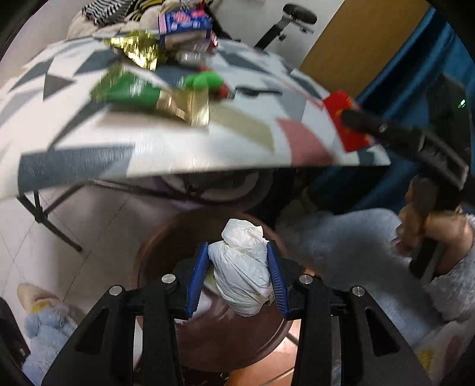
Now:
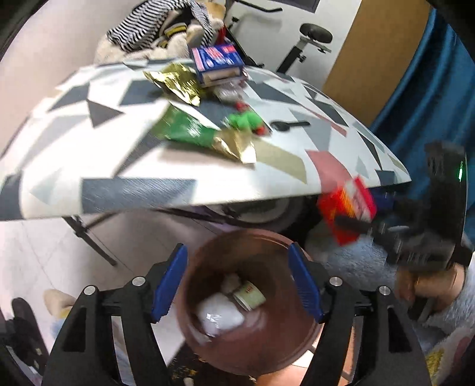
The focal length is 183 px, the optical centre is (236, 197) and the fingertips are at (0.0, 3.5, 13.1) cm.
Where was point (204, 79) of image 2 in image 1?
[166, 42]
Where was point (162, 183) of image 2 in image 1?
[98, 152]
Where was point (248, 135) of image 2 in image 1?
[204, 96]
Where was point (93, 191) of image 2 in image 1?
[29, 166]
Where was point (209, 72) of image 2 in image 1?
[171, 35]
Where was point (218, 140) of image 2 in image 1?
[162, 98]
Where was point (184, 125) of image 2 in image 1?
[126, 82]
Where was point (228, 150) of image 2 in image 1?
[174, 111]
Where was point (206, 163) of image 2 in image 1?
[149, 126]
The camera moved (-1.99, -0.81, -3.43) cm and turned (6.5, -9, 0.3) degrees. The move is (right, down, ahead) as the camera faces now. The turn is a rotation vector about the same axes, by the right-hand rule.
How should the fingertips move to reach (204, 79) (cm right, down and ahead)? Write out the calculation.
Same point in image 1: (166, 42)
Lens distortion: too large to triangulate
Estimated depth ≈ 25.3 cm
Right of the camera ≈ -5.1 cm
Down from the camera ≈ -19.5 cm
Offset = (right, down, depth) - fingertips = (-5.1, -19.5, 25.3) - (0.0, 3.5, 13.1) = (-5.1, -23.0, 12.2) cm
Would the fingertips close on that exact spot? no
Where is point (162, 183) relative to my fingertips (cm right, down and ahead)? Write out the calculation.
Same point in image 1: (98, 152)
Lens distortion: too large to triangulate
Estimated depth ≈ 15.6 cm
Right of the camera ≈ -6.6 cm
Down from the camera ≈ -1.2 cm
Offset = (right, down, depth) - fingertips = (-6.6, -1.2, 15.6) - (0.0, 3.5, 13.1) = (-6.6, -4.7, 2.5) cm
Would the fingertips close on that exact spot? no
